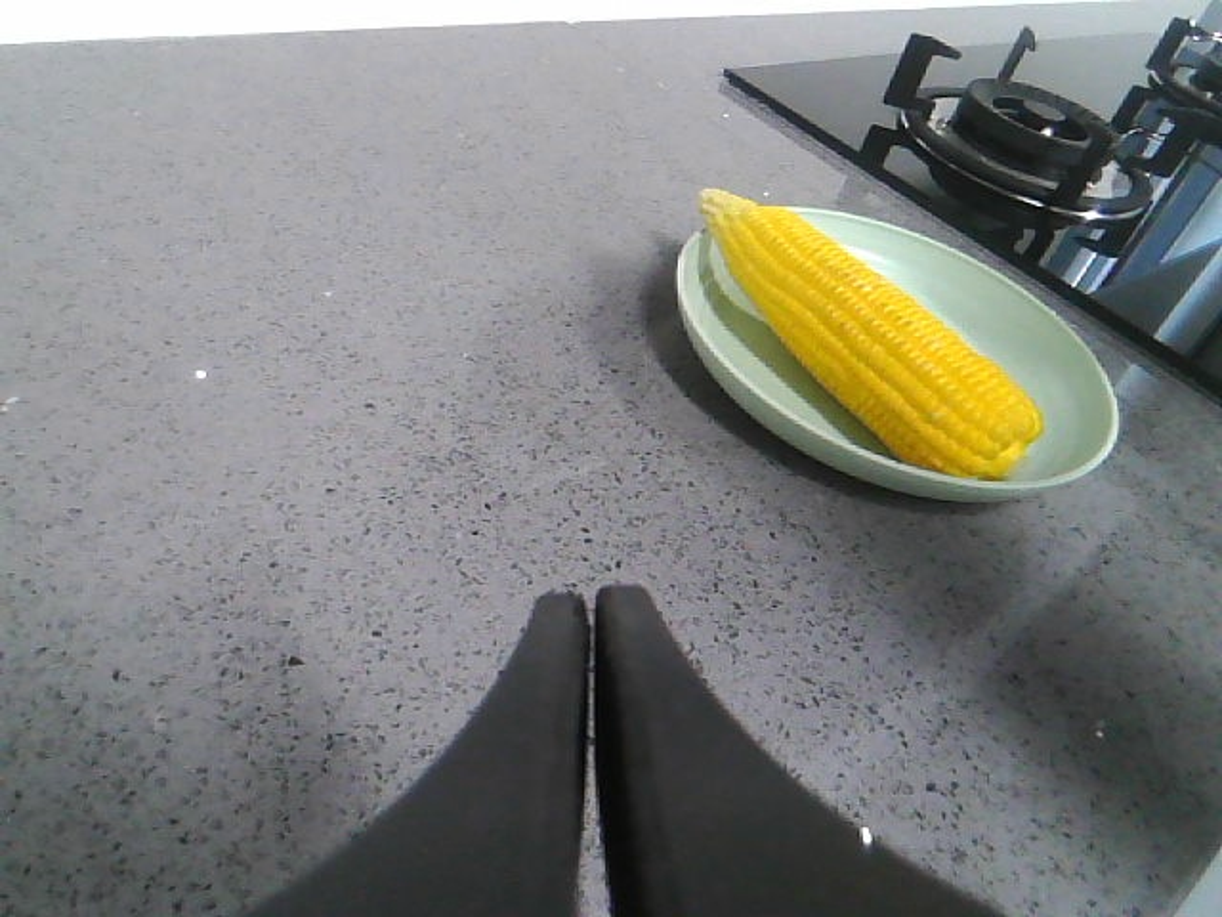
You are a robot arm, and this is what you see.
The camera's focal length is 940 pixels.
Query: To slide the corn cob toward the centre of the photo, which side of it should I push, left or right?
Result: right
Query: Laying a cloth over one half of the frame, right or left, which half leaves the corn cob uncovered?
Result: left
Query: Suppose a toy car drives from the green plate at (990, 310) straight to the photo's left side. Does it have to cross the middle of the photo?
Result: yes
